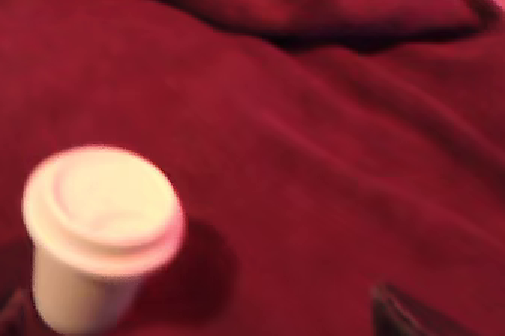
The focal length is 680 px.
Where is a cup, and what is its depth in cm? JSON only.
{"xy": [102, 216], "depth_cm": 14.3}
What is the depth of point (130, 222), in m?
0.144
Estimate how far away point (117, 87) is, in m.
0.239
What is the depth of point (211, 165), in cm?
22.4
